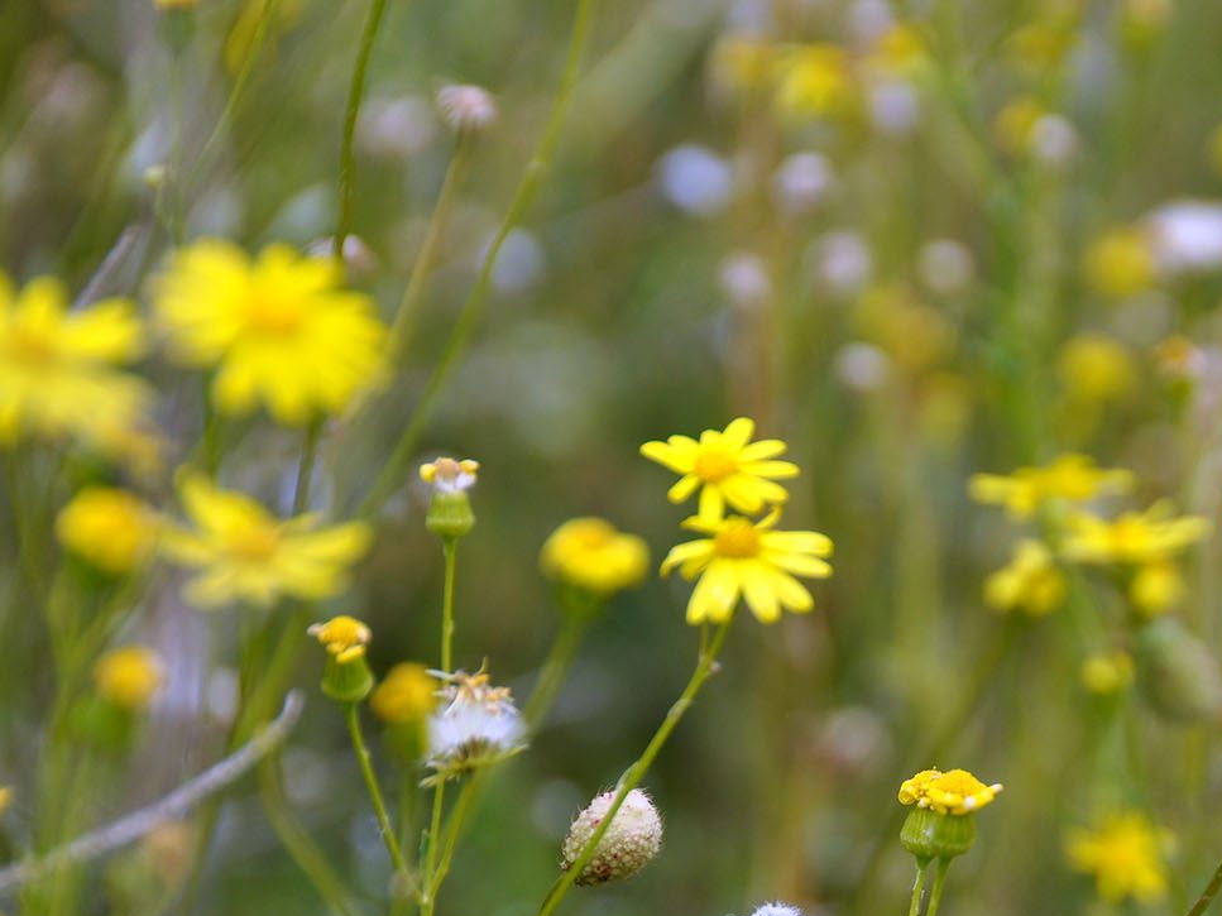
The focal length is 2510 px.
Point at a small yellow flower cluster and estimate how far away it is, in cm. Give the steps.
Location: (738, 537)
Opposite edges: (704, 431), (772, 620)
Size in pixels = √((772 − 704)² + (620 − 431)²) = 201 px
Physical size ≈ 2.7 cm
Distance from the camera = focal length × physical size / size in pixels = 2510 × 2.7 / 201 = 33.7 cm
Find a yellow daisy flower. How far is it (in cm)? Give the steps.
Location: (271, 329)
Opposite edges: (158, 279), (378, 375)
Size in pixels = √((378 − 158)² + (375 − 279)²) = 240 px
Physical size ≈ 2.6 cm
Distance from the camera = focal length × physical size / size in pixels = 2510 × 2.6 / 240 = 27.2 cm
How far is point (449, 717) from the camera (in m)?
0.325
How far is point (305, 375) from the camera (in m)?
0.275
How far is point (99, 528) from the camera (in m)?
0.285
